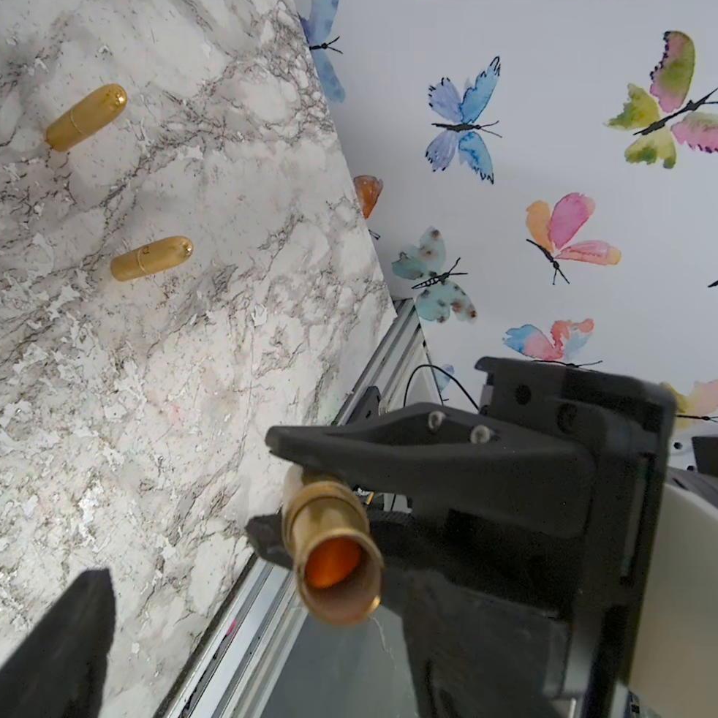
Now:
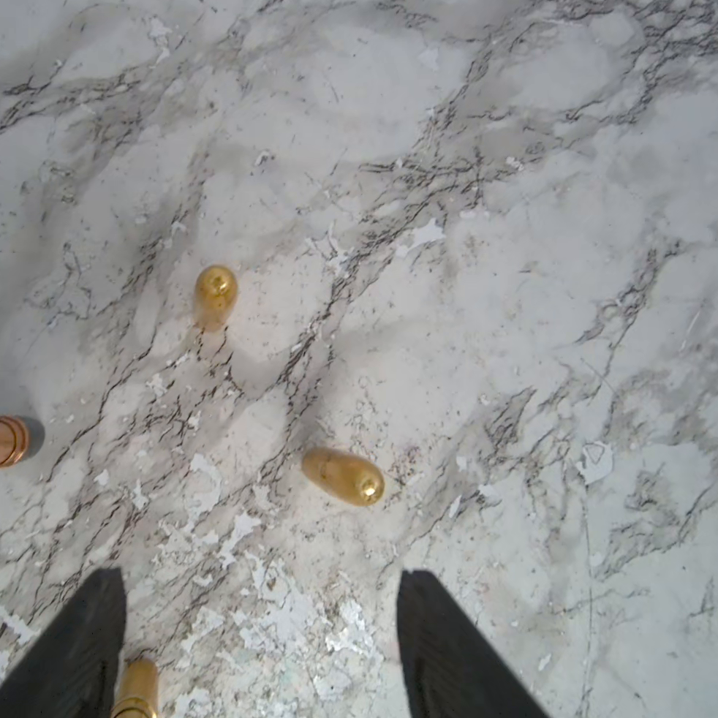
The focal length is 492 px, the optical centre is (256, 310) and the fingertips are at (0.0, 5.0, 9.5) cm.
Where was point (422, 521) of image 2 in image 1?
[175, 322]
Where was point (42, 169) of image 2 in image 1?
out of view
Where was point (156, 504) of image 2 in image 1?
[3, 259]
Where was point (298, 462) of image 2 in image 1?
[108, 263]
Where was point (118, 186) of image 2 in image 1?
out of view
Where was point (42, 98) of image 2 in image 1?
out of view
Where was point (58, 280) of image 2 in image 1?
out of view
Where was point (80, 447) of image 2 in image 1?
out of view
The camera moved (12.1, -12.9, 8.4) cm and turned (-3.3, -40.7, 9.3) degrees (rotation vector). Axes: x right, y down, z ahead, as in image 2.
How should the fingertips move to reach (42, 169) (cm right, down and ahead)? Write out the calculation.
Same point in image 1: out of view, so can't triangulate
Depth ≈ 25.7 cm
Right of the camera ≈ -11.2 cm
Down from the camera ≈ -6.9 cm
From the fingertips = (right, down, depth) − fingertips = (-11.2, -6.9, 25.7) − (0.0, 5.0, 9.5) = (-11.2, -11.9, 16.2) cm
Would closing now pinch that exact spot? no
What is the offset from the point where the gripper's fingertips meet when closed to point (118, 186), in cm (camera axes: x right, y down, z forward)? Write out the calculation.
Same point in image 1: out of view, so can't triangulate
Depth ≈ 26.2 cm
Right of the camera ≈ -7.3 cm
Down from the camera ≈ -6.2 cm
From the fingertips = (right, down, depth) − fingertips = (-7.3, -6.2, 26.2) − (0.0, 5.0, 9.5) = (-7.3, -11.2, 16.7) cm
Would closing now pinch that exact spot? no
